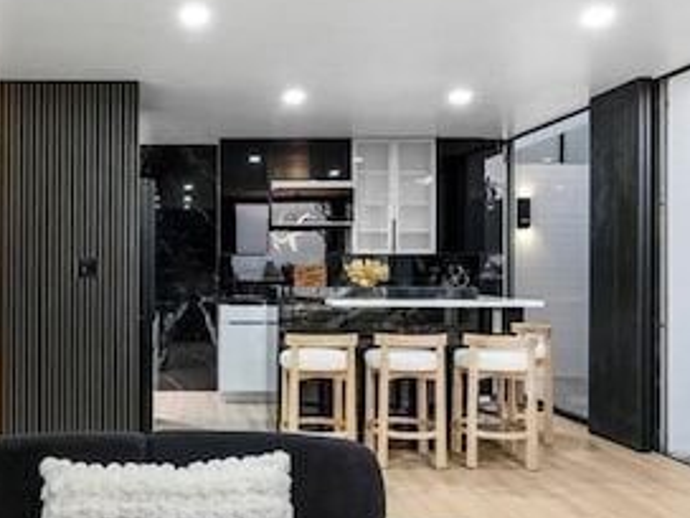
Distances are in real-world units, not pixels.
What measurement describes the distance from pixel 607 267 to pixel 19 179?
4.53 m

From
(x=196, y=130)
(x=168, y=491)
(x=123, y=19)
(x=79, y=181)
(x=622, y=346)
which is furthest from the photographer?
(x=196, y=130)

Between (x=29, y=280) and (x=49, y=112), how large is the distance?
4.10 ft

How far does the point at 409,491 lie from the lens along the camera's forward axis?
175 inches

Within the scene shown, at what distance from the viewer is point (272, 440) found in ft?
8.31

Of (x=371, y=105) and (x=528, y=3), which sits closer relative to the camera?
(x=528, y=3)

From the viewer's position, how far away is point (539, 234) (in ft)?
27.3

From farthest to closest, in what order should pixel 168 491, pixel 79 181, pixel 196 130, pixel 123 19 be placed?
pixel 196 130 > pixel 79 181 > pixel 123 19 > pixel 168 491

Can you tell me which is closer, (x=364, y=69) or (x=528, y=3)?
(x=528, y=3)

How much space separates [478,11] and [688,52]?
179 cm

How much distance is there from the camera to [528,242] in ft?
27.0

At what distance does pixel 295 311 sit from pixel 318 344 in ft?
1.27

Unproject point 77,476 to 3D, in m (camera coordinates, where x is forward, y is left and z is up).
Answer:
(2.18, 0.88, -0.71)

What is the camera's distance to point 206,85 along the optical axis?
5293mm

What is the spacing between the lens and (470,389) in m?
5.02

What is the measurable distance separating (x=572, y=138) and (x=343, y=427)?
515 centimetres

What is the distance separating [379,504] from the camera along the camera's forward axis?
2.51 meters

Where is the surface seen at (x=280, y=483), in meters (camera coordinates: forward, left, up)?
(2.37, 0.23, -0.75)

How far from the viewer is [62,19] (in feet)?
12.0

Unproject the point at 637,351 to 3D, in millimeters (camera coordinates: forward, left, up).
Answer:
(5717, -2007, -668)

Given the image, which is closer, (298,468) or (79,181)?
(298,468)

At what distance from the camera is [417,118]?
695cm

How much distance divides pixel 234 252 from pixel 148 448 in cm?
523
